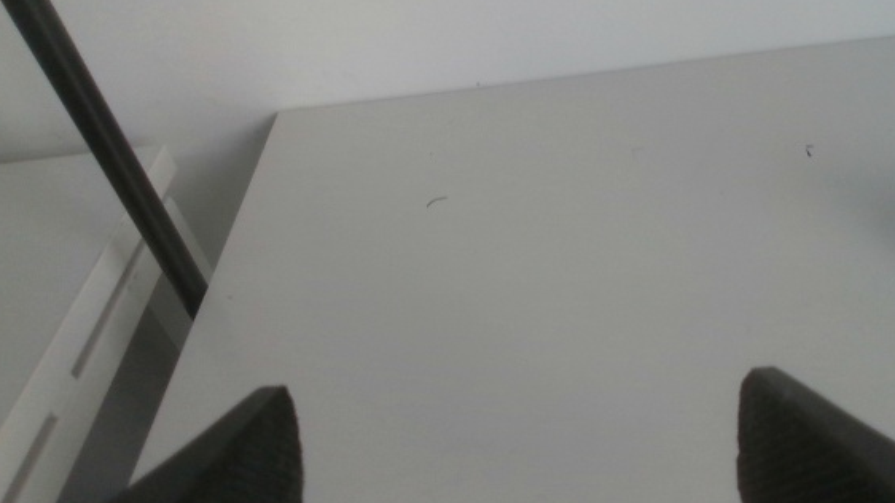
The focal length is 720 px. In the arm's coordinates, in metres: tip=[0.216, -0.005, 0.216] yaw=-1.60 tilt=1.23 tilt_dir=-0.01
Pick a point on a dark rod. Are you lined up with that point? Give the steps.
Dark rod: pixel (64, 78)
Spot straight below the gripper: below the image
Error right in the image ≈ -0.233 m
Error up in the image ≈ 0.276 m
Image right, in the arm's axes = (cos(yaw), sin(yaw)) = (cos(-1.60), sin(-1.60)) = (-0.029, -1.000)
Image up, in the arm's axes = (-sin(yaw), cos(yaw)) = (1.000, -0.029)
Move = error right · image right + error up · image up = -0.233 · (-0.029, -1.000) + 0.276 · (1.000, -0.029) = (0.283, 0.225) m
New position = tip + move = (0.216, -0.005) + (0.283, 0.225) = (0.499, 0.220) m
Distance to move = √(0.283² + 0.225²) = 0.362 m
Lined up (within 0.02 m)? 0.362 ≥ 0.02, so no
